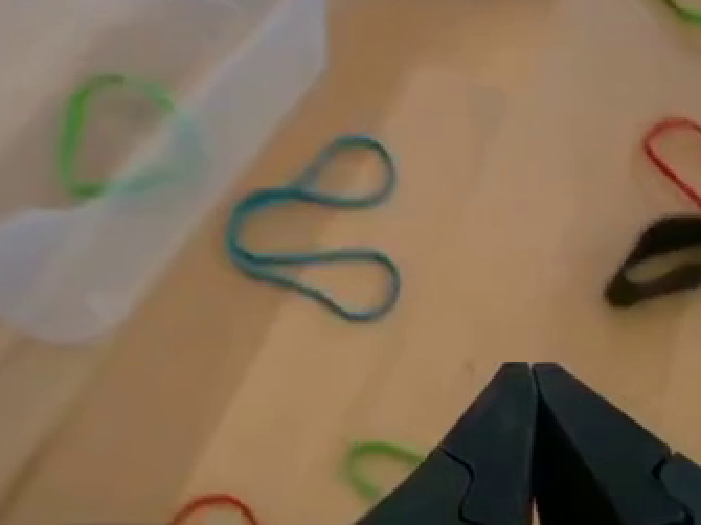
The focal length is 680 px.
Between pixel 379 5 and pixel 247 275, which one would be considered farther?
pixel 379 5

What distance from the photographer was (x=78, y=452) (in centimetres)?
23.5

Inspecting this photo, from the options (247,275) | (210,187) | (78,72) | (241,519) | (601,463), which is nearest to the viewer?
(601,463)

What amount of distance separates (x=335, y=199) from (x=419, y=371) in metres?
0.080

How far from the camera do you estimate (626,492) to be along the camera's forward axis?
6.1cm

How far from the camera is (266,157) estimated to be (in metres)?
0.291

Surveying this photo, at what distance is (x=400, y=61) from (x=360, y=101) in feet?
0.099

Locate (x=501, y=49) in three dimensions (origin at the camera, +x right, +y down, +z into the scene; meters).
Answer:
(0.071, -0.100, 0.313)

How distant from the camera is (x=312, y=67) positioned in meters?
0.300

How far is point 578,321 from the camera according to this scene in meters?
0.241

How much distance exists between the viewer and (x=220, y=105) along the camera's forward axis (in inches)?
10.25

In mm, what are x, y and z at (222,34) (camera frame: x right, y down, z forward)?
(-58, -106, 328)

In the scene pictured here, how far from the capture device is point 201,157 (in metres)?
0.276

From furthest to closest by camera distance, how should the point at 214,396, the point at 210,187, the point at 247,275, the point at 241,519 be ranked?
the point at 210,187 → the point at 247,275 → the point at 214,396 → the point at 241,519

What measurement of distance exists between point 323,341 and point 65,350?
0.091 metres

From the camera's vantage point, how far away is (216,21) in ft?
1.092

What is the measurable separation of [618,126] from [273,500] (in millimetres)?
207

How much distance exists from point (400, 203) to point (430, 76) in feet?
0.235

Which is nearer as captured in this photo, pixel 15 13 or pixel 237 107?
pixel 237 107

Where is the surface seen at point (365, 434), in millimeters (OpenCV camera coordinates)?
(5, 58, 228)

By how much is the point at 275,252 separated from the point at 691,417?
16.4cm

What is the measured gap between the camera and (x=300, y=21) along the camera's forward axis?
272 mm

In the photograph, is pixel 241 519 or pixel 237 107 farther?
pixel 237 107
